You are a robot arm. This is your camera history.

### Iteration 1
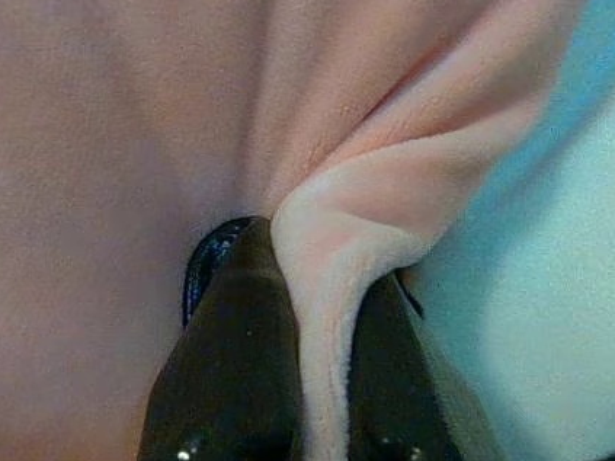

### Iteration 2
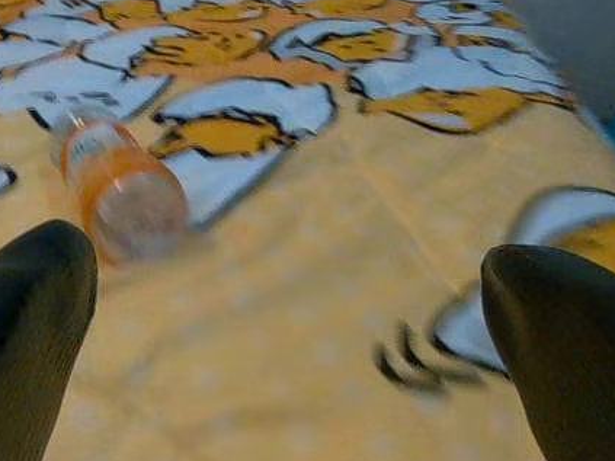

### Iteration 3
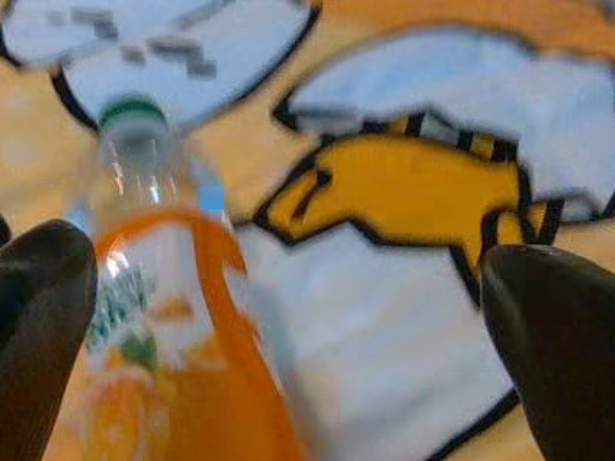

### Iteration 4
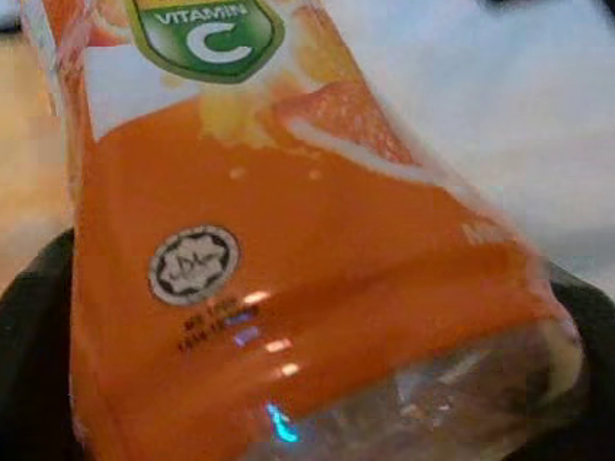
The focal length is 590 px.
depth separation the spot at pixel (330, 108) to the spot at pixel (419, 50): 44 millimeters
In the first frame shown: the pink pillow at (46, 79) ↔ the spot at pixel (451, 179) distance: 58 millimeters
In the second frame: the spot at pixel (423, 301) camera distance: 298 millimeters
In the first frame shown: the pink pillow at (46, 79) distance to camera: 75 millimeters
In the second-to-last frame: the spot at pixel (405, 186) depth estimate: 229 millimeters
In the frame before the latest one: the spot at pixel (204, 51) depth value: 285 millimeters
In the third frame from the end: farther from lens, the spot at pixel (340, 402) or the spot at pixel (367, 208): The spot at pixel (367, 208)
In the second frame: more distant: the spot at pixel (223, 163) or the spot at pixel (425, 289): The spot at pixel (223, 163)
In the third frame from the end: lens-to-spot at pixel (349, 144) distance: 428 millimeters
